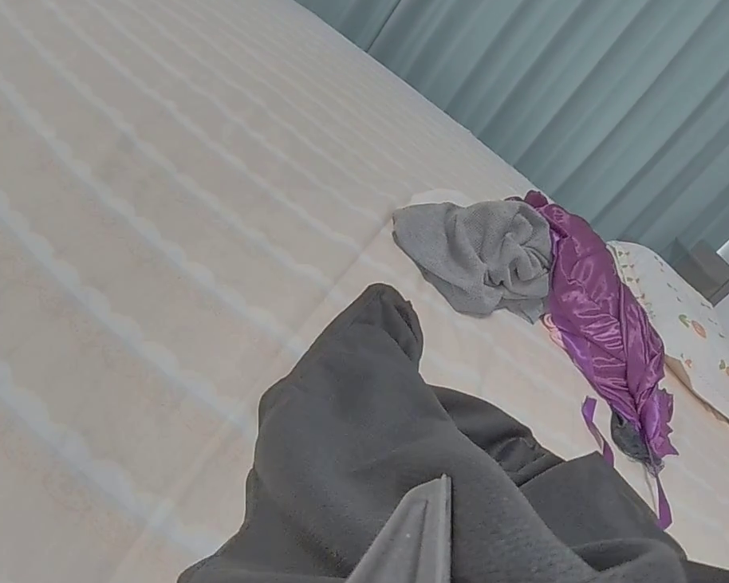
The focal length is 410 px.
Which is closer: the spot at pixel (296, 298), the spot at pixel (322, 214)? spot at pixel (296, 298)
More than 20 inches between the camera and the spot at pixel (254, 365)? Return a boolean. False
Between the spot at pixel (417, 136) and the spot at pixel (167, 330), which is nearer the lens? spot at pixel (167, 330)
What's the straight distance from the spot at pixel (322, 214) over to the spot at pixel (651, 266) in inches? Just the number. 39.8
